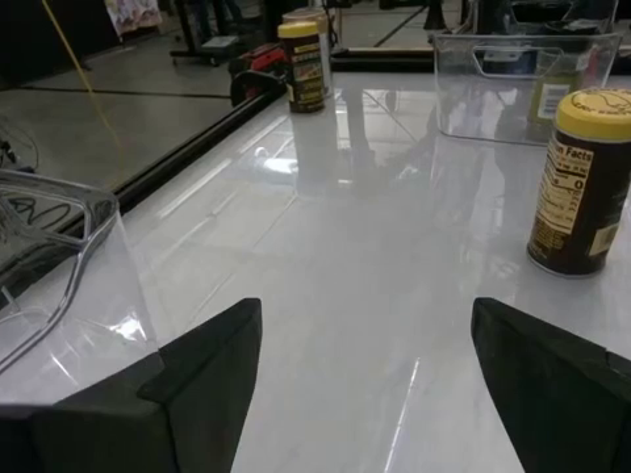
The depth gap between point [352, 397] and the farther point [124, 82] is 153 inches.
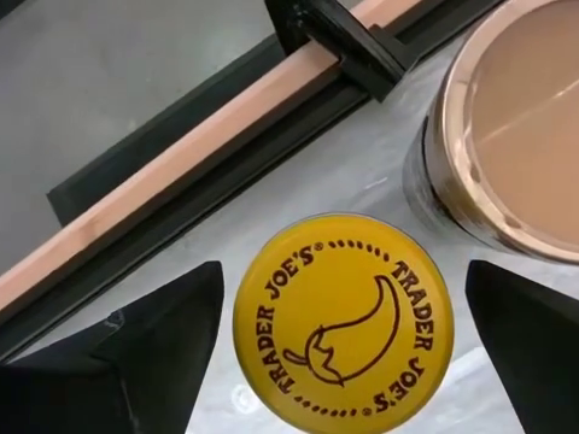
The depth gap between point [563, 59] and the farther point [158, 94] is 40 inches.
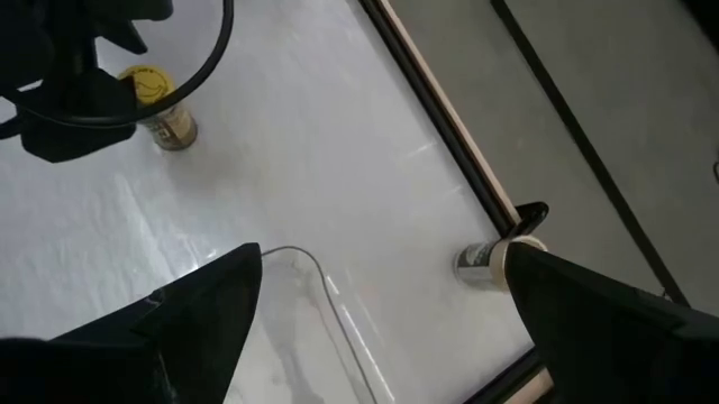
The depth gap between point [369, 266] and the farther point [693, 17] is 57 inches.
